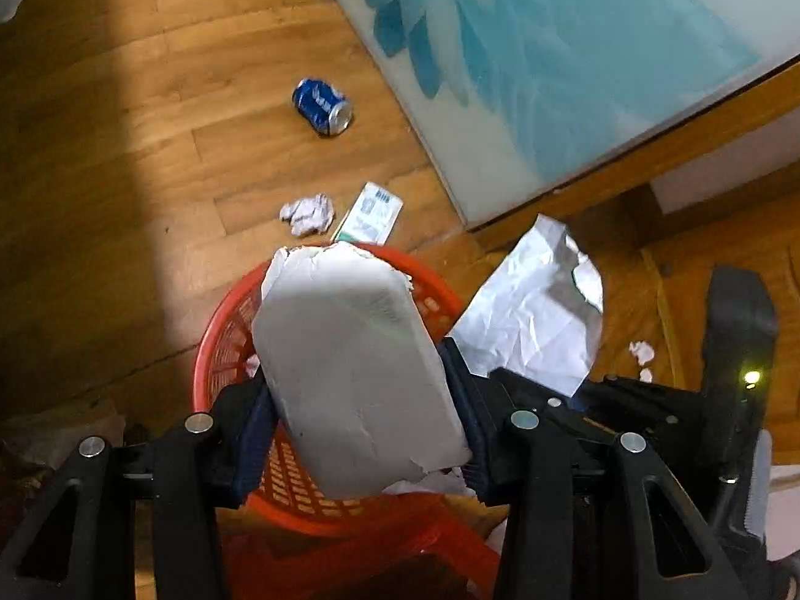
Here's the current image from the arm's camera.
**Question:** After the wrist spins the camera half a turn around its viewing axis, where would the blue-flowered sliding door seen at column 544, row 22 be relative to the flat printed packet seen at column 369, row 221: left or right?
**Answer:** Left.

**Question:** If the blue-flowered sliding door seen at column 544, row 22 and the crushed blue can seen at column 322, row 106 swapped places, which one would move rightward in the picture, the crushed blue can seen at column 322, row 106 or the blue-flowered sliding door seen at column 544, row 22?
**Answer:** The crushed blue can.

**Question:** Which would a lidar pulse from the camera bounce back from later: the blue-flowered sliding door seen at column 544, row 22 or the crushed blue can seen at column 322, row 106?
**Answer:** The crushed blue can.

